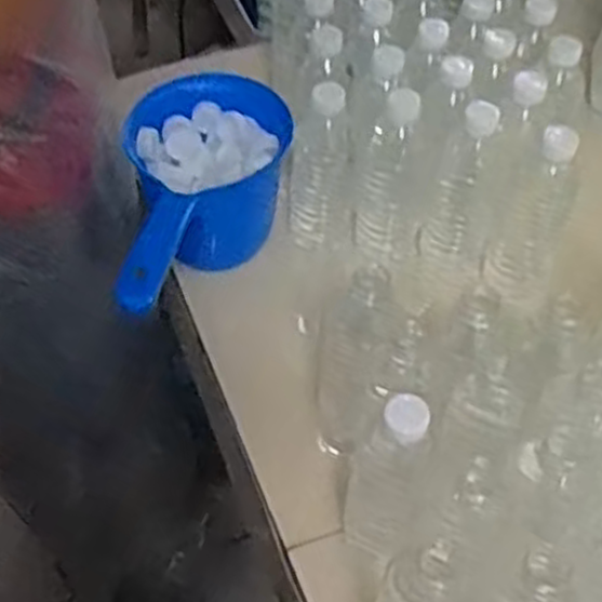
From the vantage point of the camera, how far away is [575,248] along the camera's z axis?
0.817 m

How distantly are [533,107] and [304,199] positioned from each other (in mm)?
209

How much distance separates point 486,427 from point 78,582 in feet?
2.891

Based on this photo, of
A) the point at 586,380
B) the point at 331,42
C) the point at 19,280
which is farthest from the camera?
the point at 19,280

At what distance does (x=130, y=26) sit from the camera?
90.08 inches

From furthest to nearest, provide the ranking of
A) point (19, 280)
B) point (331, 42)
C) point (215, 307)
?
point (19, 280)
point (215, 307)
point (331, 42)

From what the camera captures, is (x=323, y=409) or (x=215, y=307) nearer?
(x=323, y=409)

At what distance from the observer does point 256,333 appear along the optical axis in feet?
2.857

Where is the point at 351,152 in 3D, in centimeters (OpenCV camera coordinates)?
(4.3, -12.6, 72.7)

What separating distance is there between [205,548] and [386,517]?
74.4 cm

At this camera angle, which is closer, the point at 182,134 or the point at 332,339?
the point at 332,339

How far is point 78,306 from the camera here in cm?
102.2

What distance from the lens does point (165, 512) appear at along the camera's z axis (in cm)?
125.2

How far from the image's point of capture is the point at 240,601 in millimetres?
1318

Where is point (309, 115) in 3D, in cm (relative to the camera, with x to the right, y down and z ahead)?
(0.6, -15.2, 69.8)

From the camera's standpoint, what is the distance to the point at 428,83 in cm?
72.5

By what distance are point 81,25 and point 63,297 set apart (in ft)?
1.187

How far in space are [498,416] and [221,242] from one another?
324mm

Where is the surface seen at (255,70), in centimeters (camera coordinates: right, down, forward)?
(-5.0, -24.7, 91.1)

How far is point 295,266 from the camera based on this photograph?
0.831m

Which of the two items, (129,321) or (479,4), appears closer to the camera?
(479,4)

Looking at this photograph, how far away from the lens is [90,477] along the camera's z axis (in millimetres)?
1192
